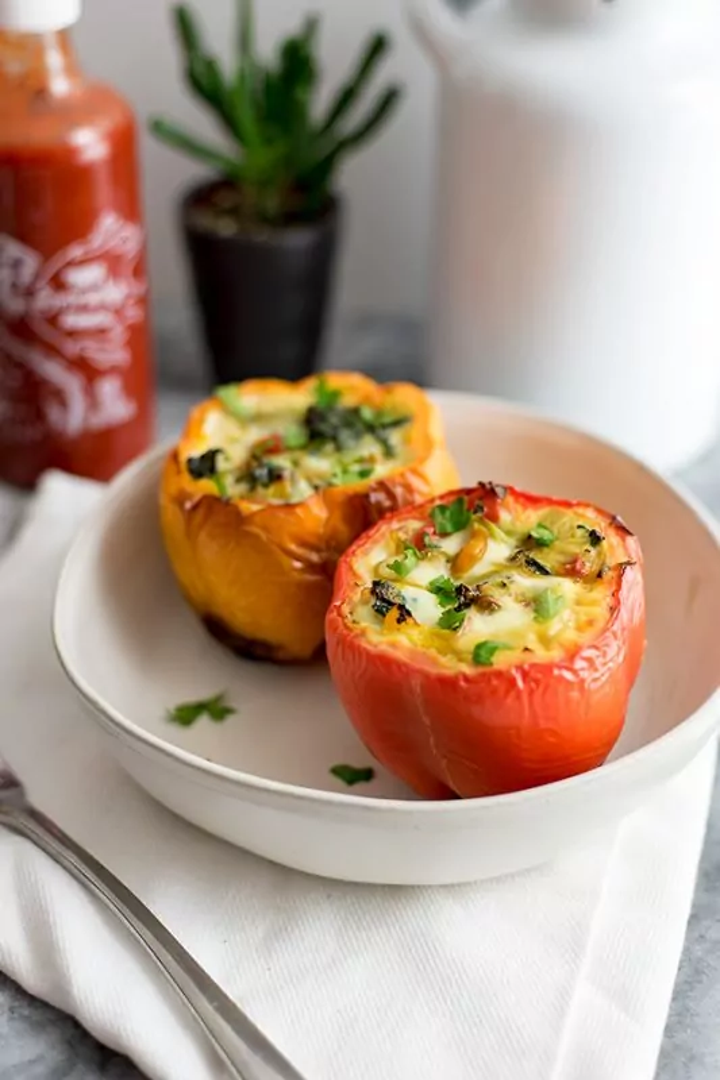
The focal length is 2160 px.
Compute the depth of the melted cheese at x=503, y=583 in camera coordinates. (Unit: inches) Looks like 21.0 inches.
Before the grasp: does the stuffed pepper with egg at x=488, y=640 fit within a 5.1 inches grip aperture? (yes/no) yes
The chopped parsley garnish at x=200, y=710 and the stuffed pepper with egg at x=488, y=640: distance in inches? About 4.4 inches apart.
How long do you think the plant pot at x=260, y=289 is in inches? Probably 2.8 inches.
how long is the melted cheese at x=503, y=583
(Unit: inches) around 2.5 inches
